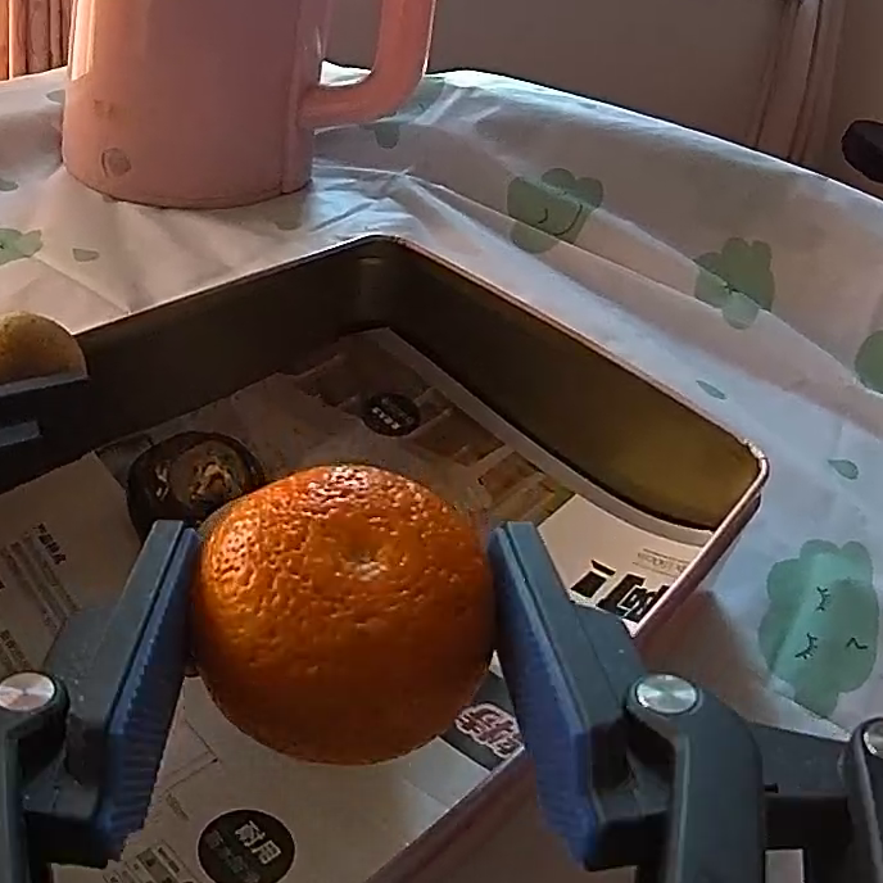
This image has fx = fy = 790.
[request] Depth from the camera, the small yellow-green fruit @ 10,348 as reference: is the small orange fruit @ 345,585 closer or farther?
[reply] Closer
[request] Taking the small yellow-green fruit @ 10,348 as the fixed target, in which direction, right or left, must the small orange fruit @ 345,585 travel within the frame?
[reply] Left
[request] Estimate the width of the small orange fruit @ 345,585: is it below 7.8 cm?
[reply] Yes
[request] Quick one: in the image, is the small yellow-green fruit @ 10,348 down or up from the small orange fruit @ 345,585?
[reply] Up
